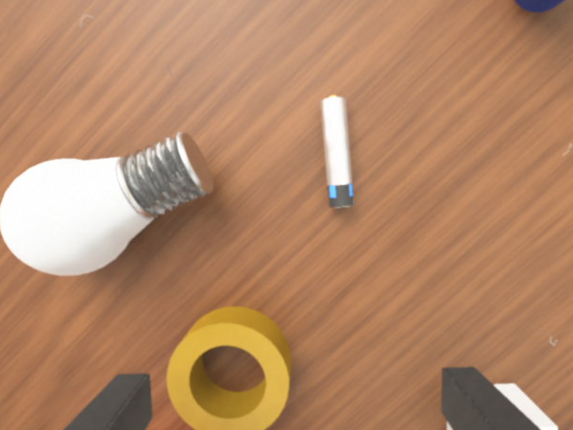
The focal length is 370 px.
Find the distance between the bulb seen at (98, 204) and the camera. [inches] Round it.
The depth is 5 in.
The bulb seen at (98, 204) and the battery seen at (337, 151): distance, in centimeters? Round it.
Looks like 9 cm.
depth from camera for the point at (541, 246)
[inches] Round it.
6 in from the camera.
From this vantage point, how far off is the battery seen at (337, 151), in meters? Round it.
Around 0.15 m.
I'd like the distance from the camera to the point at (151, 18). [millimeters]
Close to 156 mm.
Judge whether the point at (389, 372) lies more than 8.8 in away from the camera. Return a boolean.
false
